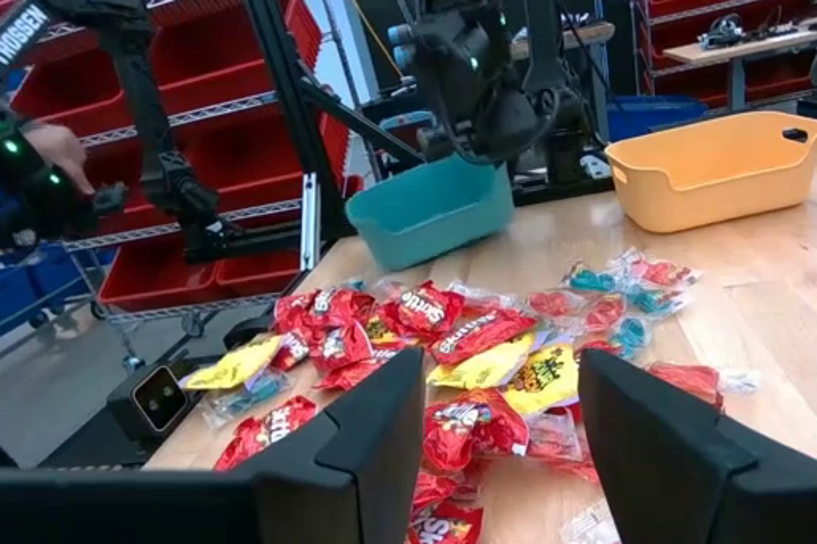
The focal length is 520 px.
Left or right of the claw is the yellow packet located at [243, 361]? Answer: Left.
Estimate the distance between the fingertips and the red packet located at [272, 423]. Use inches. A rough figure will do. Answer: 13 inches.
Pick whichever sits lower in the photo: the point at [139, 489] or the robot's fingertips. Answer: The point at [139, 489].
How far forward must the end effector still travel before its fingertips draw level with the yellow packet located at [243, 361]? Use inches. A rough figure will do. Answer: 12 inches.
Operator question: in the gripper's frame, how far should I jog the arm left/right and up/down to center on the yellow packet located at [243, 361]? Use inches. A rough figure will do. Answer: 8 inches left / 7 inches down.
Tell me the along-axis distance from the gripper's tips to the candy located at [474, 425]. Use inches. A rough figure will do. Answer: 6 inches.
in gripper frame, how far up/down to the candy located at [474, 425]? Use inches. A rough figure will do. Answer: 5 inches down.
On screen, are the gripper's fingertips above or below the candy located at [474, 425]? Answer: Above.
